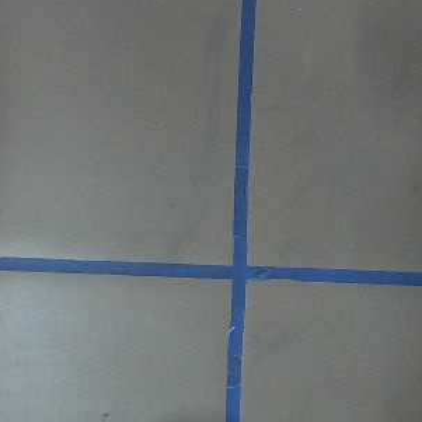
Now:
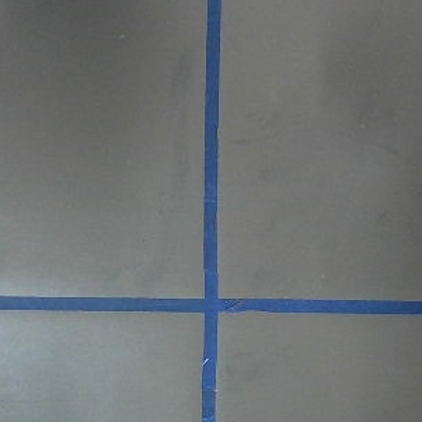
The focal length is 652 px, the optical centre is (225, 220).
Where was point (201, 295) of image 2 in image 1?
[229, 262]
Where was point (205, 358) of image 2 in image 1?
[231, 325]
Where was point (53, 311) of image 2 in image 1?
[79, 275]
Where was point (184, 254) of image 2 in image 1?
[213, 220]
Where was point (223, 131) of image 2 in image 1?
[256, 96]
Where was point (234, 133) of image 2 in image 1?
[267, 99]
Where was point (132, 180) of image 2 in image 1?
[162, 143]
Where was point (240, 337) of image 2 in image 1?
[267, 305]
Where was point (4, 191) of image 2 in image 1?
[32, 151]
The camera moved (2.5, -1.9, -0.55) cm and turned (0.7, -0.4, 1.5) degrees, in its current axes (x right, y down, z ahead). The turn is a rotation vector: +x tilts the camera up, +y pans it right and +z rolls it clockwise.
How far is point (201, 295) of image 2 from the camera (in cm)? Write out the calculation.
In image 1: (229, 262)
Lens distortion: small
Corrected for the turn = (229, 262) rotated by (-0.7, 0.4, -1.5) degrees = (235, 270)
Shift in x = 235 - 201 = 34 px
Pixels from centre = 235 - 225 = 10 px
Depth = (focal length * move right - pixels from centre * move ahead) / shift = (652 * 2.5 - 10 * (-0.55)) / 34 = (1630 - (-5.5)) / 34 = 1635.5 / 34 = 48.1 cm
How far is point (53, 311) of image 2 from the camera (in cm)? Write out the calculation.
In image 1: (79, 275)
Lens distortion: small
Corrected for the turn = (79, 275) rotated by (-0.7, 0.4, -1.5) degrees = (85, 287)
Shift in x = 85 - 53 = 32 px
Pixels from centre = 85 - 225 = -140 px
Depth = (focal length * move right - pixels from centre * move ahead) / shift = (652 * 2.5 - (-140) * (-0.55)) / 32 = (1630 - 77) / 32 = 1553 / 32 = 48.5 cm
